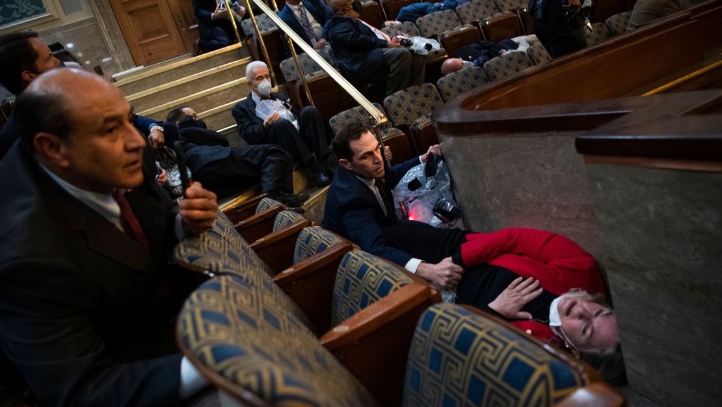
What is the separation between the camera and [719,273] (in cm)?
65

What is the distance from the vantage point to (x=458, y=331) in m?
0.58

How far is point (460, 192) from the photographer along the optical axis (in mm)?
1368

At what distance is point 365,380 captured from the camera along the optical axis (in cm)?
69

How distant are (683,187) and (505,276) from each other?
48cm

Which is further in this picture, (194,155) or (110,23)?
(110,23)

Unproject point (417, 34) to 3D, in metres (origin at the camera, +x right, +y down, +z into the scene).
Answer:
(0.43, -1.28, 3.62)

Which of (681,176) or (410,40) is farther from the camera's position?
(410,40)

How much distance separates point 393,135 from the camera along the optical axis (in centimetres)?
227

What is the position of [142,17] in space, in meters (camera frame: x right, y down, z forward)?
(-1.92, -1.63, 4.20)

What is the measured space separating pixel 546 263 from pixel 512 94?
641 mm

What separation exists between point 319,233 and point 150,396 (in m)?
0.52

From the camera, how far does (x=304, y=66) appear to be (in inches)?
121

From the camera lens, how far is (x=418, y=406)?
0.64 meters

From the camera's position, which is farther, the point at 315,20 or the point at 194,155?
the point at 315,20

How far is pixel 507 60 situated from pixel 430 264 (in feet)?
7.09

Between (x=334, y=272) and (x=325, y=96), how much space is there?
6.56 feet

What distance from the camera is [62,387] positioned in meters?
0.55

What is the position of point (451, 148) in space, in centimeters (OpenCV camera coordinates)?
(24, -15, 130)

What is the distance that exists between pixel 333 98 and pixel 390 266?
2.15m

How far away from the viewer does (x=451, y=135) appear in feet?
4.10

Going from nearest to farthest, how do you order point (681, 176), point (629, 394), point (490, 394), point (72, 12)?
point (490, 394), point (681, 176), point (629, 394), point (72, 12)

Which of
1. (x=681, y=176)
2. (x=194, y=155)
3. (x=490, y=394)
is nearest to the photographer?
(x=490, y=394)
